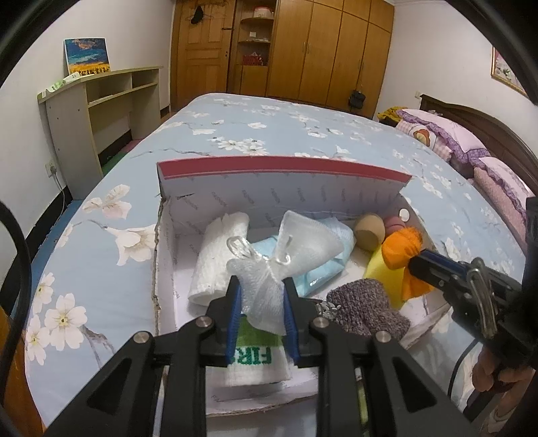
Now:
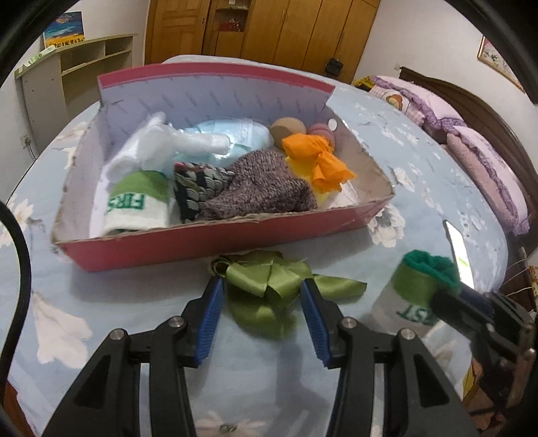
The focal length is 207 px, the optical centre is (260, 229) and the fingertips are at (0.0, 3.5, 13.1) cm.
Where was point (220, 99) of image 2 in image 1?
[305, 195]
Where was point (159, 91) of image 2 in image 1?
[239, 187]
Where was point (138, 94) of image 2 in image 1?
[213, 188]
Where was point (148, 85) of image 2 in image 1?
[226, 180]
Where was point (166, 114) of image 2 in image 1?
[248, 215]
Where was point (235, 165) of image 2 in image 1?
[341, 295]
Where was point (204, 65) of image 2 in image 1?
[294, 160]
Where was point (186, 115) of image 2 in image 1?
[267, 212]
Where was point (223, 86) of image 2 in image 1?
[312, 183]
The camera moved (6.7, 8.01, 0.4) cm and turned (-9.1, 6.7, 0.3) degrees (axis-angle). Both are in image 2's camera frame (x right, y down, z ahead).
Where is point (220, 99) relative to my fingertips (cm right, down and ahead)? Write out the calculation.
Match in image 1: (305, 195)
Lens distortion: too large to triangulate
Depth: about 19.4 cm
Right of the camera: about -4.5 cm
Down from the camera: about -14.6 cm
Offset = (right, down, depth) - fingertips = (-4.5, -14.6, 19.4) - (0.0, 3.5, 13.1) = (-4.5, -18.1, 6.3) cm
Would closing now pinch that exact spot? no
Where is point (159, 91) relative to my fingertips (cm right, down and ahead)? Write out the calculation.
Match in image 1: (239, 187)
Lens distortion: too large to triangulate
Depth: about 15.9 cm
Right of the camera: about -10.4 cm
Down from the camera: about -14.2 cm
Offset = (right, down, depth) - fingertips = (-10.4, -14.2, 15.9) - (0.0, 3.5, 13.1) = (-10.4, -17.7, 2.8) cm
Would closing now pinch that exact spot? no
